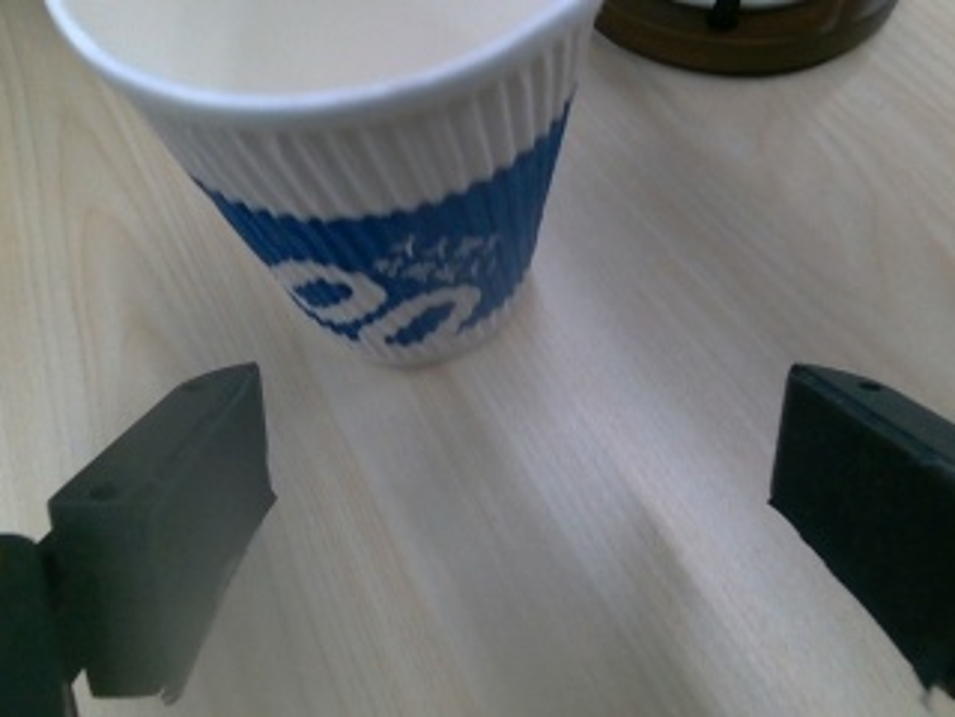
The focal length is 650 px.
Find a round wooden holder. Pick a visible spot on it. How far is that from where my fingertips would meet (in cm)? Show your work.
Where the fingertips would meet: at (512, 395), depth ≈ 11.2 cm
Round wooden holder: at (786, 37), depth ≈ 17.7 cm
Forward = object depth − fingertip depth = 17.7 − 11.2 = 6.5 cm
Right of the fingertips ≈ 8.1 cm
Down from the fingertips ≈ -9.5 cm
Straight-line distance = √(forward² + right² + down²) = √(6.5² + 8.1² + (-9.5)²) = 14.1 cm
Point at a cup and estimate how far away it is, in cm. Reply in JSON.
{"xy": [368, 156], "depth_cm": 7.8}
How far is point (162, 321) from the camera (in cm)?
16.6
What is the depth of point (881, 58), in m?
0.19
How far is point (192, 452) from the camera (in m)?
0.07
